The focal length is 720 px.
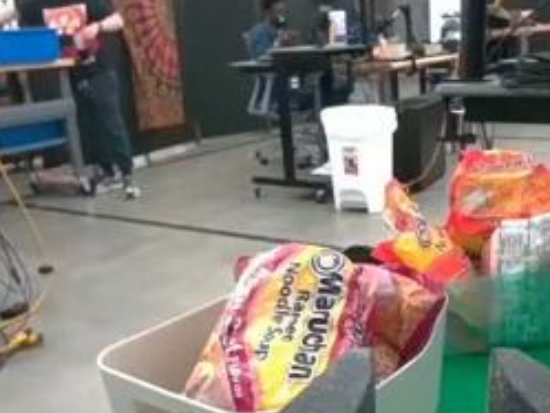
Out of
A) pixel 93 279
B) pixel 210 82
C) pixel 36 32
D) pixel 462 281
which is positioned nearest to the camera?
pixel 462 281

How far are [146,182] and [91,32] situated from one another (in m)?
1.119

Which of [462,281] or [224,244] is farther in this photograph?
[224,244]

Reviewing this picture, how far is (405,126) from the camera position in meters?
4.333

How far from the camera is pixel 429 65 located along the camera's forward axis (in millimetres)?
4655

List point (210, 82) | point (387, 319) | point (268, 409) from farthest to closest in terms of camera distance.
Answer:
point (210, 82) > point (387, 319) > point (268, 409)

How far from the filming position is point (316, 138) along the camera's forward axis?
509.9cm

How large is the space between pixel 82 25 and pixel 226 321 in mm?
4960

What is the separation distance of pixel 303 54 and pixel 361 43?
426 mm

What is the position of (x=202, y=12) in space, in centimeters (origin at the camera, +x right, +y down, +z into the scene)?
(-56.9, -158.1, 608.9)

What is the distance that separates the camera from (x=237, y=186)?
514.4cm

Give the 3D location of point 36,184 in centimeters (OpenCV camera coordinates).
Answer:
(-168.2, -14.8, 540.1)

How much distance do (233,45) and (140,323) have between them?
368.1 cm

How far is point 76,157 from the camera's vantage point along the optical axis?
5.176m

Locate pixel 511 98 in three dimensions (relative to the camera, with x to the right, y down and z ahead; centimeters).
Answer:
(39.1, -17.9, 115.6)

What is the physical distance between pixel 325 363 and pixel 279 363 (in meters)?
0.025

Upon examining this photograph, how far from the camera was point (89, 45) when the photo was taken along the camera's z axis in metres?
4.988

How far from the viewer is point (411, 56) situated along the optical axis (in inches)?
182.87

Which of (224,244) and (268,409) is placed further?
(224,244)

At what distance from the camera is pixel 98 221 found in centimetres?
454.7

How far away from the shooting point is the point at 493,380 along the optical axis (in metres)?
0.096

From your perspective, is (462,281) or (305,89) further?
(305,89)

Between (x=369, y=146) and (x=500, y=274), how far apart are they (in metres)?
3.602
